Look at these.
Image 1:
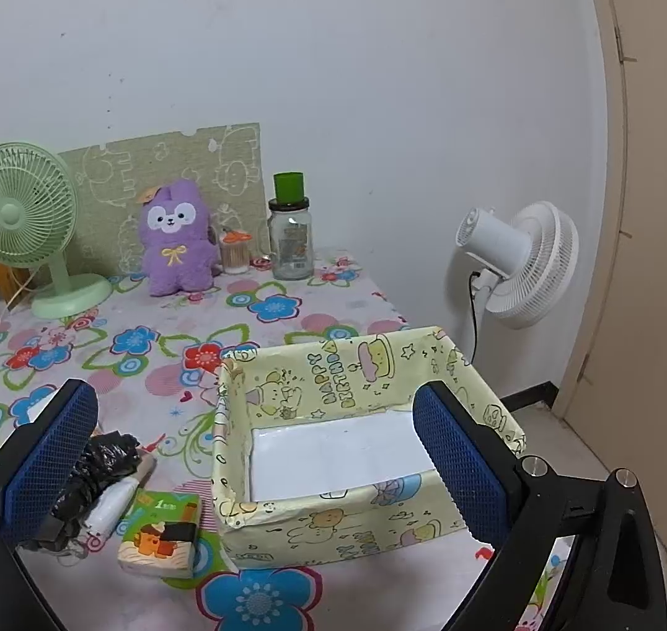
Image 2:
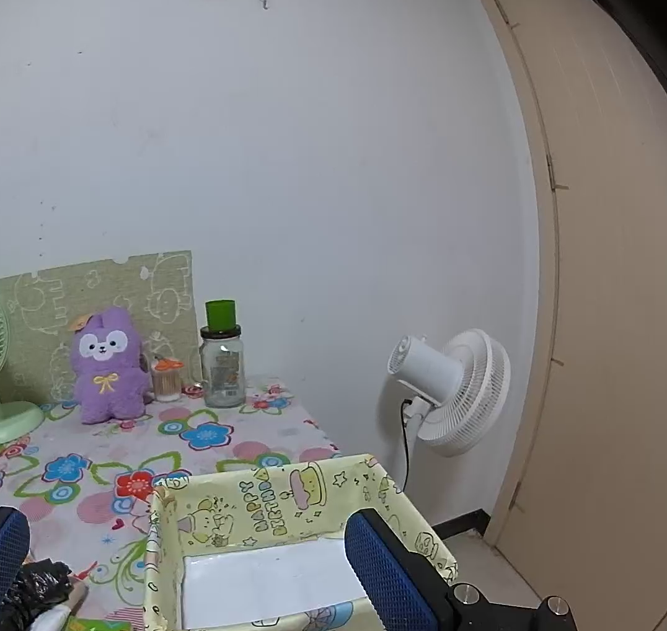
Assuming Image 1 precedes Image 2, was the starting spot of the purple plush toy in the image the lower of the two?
no
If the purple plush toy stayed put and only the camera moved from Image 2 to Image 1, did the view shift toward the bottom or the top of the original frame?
the bottom
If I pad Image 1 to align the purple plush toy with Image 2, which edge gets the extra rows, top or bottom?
top
